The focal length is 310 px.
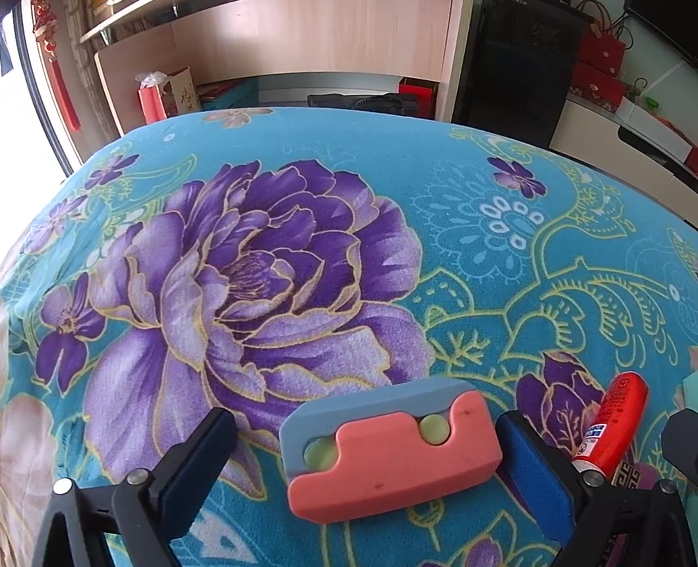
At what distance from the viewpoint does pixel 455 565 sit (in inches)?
2.77

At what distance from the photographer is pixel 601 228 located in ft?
0.556

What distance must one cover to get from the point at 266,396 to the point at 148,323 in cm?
7.4

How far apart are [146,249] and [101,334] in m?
0.058

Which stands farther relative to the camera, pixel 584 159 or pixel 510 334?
pixel 584 159

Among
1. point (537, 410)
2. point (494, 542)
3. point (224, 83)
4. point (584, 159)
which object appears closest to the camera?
point (494, 542)

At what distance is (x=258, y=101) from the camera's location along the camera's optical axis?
4.523 feet

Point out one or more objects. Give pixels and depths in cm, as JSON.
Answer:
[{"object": "pink-and-blue block", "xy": [391, 462], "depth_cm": 8.0}, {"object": "flowery blue cloth", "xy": [459, 205], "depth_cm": 17.5}, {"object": "red tube", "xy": [611, 426], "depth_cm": 8.2}]

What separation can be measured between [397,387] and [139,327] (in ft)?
0.412

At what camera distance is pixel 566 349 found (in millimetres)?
122

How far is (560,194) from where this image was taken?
0.187 metres

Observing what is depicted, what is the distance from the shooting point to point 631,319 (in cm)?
13.0

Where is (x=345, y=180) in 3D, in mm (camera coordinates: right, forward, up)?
(-3, 190, 65)

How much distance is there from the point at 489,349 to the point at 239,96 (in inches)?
60.89

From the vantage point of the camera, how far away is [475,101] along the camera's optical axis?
0.898 m

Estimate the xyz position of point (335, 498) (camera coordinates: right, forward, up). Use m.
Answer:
(-0.005, 0.074, -0.061)

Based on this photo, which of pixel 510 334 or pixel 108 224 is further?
pixel 108 224

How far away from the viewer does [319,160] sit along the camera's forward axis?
0.207 m
